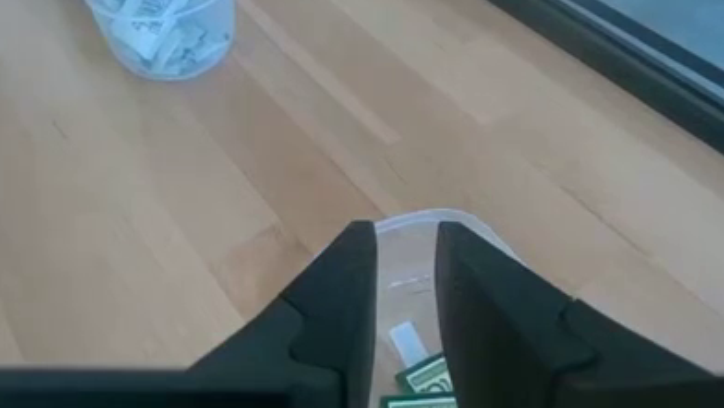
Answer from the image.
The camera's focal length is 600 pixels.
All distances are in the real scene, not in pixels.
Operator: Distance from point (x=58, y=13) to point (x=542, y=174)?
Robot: The distance is about 385 millimeters.
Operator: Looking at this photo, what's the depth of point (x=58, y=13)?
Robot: 456 millimeters from the camera.
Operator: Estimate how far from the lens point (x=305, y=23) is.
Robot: I'd say 453 millimeters.
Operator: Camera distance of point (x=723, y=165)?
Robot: It's roughly 354 millimeters from the lens.
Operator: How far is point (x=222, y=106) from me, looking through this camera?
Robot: It's 392 millimeters away.
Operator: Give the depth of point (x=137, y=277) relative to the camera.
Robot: It's roughly 308 millimeters from the lens.
